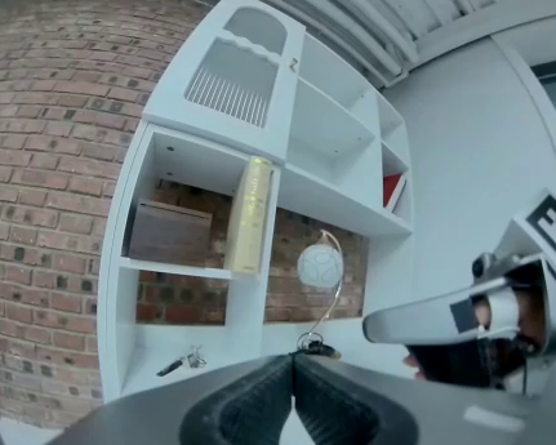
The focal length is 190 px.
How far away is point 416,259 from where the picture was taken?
98.1cm

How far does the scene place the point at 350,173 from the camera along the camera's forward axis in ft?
2.616

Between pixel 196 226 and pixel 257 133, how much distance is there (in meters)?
0.235

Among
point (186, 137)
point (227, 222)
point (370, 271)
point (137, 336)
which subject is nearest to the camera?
point (186, 137)

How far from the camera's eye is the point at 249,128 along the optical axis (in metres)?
0.406

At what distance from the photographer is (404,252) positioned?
788mm

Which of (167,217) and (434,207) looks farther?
(434,207)

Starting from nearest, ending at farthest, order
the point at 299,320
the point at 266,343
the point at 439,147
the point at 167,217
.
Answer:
1. the point at 167,217
2. the point at 266,343
3. the point at 299,320
4. the point at 439,147

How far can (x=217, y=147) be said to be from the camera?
1.255ft

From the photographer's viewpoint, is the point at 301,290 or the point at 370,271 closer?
the point at 301,290

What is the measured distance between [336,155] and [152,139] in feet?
2.477

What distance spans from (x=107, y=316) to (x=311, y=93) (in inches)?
29.99

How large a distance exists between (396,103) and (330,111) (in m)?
1.224

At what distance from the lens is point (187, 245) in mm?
315

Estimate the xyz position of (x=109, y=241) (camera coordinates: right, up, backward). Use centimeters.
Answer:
(-27.2, -2.0, -25.9)

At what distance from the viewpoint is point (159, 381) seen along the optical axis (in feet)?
0.903

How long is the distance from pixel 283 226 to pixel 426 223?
0.877m

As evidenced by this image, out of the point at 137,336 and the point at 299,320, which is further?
the point at 299,320

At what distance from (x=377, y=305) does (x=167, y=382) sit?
0.905 metres

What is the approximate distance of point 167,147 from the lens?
1.229ft

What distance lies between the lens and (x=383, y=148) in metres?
0.763

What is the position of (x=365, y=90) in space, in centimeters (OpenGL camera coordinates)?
(40.4, 64.4, -82.1)

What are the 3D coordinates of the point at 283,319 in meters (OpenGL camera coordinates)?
(0.019, -0.384, -0.710)
